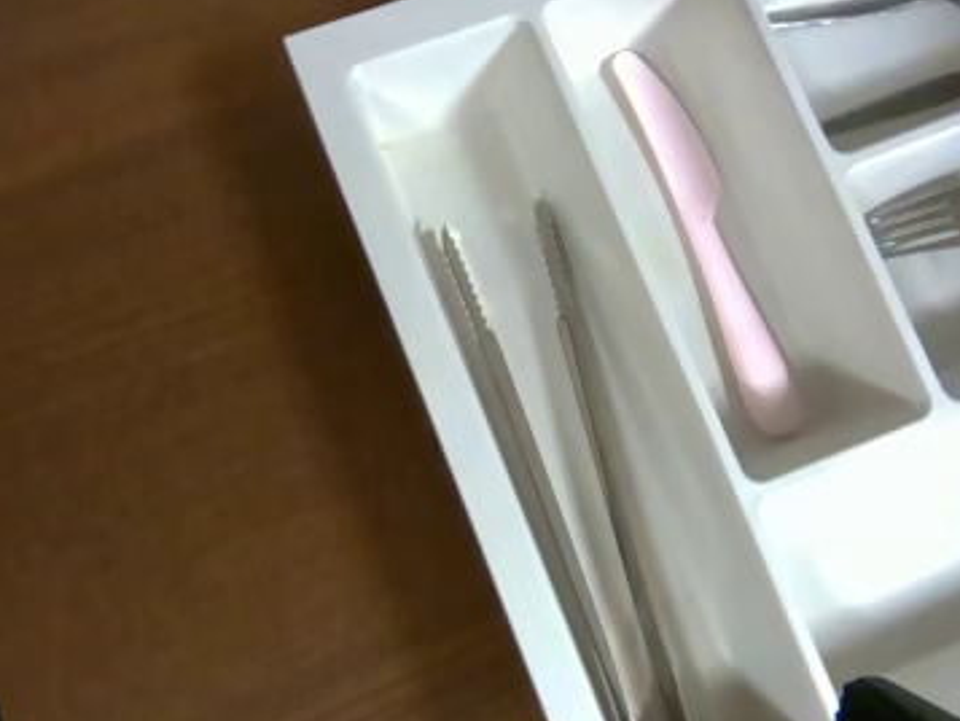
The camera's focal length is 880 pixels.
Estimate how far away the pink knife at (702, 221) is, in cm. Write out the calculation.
True size ≈ 17.3 cm
Edges: (635, 55), (789, 434)
Apparent size = √((789 - 635)² + (434 - 55)²) = 409 px
Distance from the camera = focal length × true size / apparent size = 880 × 17.3 / 409 = 37.2 cm
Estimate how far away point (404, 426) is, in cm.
35.7
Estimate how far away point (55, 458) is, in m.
0.351
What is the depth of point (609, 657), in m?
0.340
